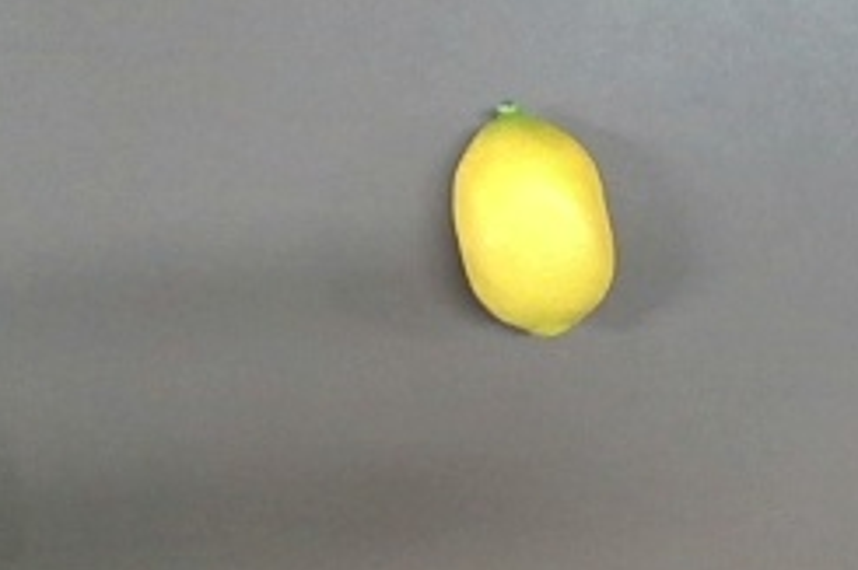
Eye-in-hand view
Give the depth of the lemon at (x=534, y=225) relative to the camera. It's 51.2 cm away.
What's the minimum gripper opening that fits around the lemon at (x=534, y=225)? Around 5.8 cm, I'd say.
